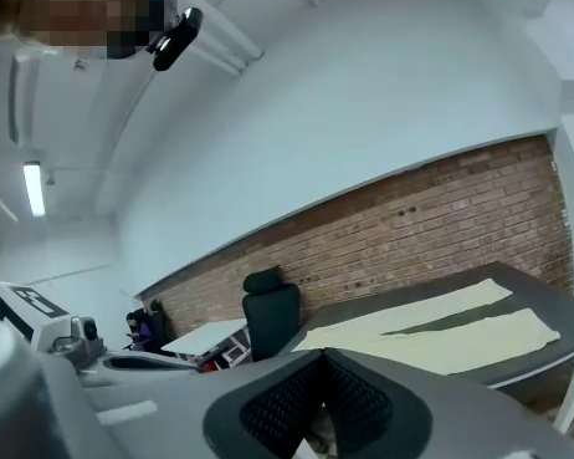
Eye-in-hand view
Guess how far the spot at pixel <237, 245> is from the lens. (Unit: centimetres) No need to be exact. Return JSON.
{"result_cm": 163}
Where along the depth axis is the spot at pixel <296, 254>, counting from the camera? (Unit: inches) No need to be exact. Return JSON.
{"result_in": 53}
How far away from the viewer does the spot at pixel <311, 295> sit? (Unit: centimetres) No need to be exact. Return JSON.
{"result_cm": 129}
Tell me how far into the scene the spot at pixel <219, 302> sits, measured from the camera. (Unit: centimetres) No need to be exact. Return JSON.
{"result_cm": 182}
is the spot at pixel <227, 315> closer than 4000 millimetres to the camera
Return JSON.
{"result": true}
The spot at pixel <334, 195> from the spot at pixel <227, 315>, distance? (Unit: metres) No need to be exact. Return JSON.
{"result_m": 1.53}
